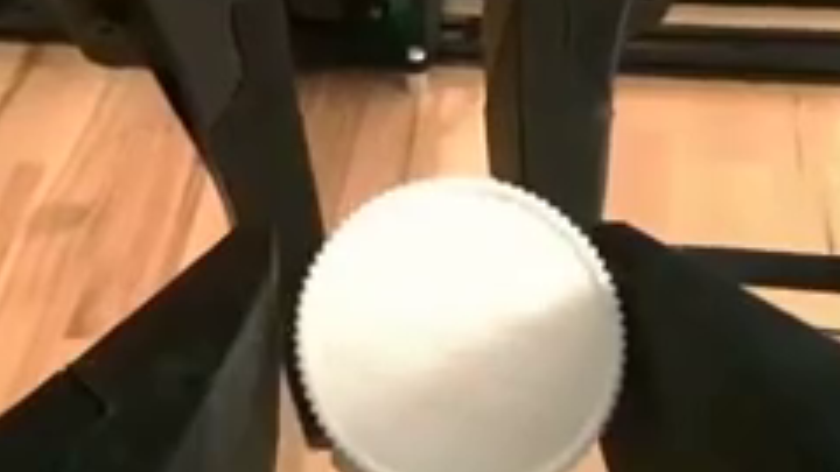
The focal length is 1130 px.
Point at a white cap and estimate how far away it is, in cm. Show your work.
Pixel: (453, 312)
Endpoints: (309, 393), (612, 292)
Apparent size = √((612 - 309)² + (393 - 292)²) = 319 px
Actual size ≈ 2.6 cm
Depth = focal length × actual size / apparent size = 1130 × 2.6 / 319 = 9.2 cm
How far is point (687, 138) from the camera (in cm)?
54.9
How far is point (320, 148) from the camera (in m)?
0.57
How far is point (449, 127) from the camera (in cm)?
57.0
